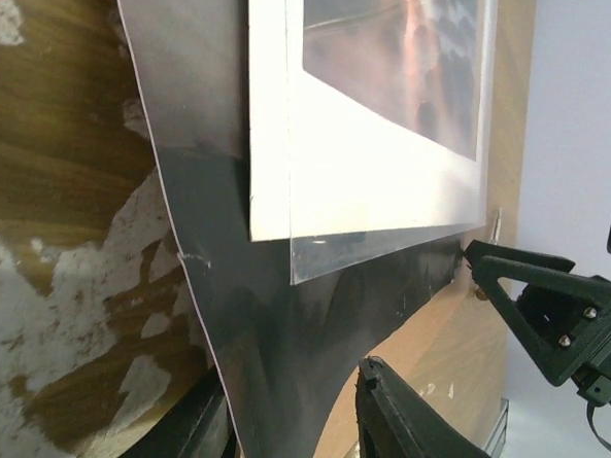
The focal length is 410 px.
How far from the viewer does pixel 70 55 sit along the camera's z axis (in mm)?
77

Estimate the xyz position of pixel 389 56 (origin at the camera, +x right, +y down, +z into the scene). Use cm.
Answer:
(3.9, -8.0, 18.9)

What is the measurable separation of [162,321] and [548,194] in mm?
691

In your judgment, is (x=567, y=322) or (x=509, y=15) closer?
(x=567, y=322)

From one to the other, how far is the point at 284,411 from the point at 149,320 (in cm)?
6.3

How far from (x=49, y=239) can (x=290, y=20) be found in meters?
0.09

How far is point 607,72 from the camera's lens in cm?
61.4

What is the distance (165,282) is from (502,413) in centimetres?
69.2

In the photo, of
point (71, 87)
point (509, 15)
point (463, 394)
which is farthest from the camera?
point (509, 15)

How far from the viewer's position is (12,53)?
0.07m

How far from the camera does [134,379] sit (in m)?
0.09

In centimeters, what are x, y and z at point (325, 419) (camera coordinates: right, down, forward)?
(0.8, 7.6, 15.8)

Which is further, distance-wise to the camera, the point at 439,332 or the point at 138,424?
the point at 439,332

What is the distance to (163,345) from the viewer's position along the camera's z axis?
0.10 meters

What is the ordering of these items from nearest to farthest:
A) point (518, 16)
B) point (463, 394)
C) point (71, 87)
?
point (71, 87) < point (463, 394) < point (518, 16)

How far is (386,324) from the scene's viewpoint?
0.685 ft

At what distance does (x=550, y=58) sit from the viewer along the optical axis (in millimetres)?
657

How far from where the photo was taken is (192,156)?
3.86 inches

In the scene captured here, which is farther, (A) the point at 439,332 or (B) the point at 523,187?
(B) the point at 523,187

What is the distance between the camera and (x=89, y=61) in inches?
3.13

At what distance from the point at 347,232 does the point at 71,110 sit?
0.11 metres

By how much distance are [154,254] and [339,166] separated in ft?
0.28

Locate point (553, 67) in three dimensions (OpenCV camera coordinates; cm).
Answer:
(39.6, -25.8, 65.3)
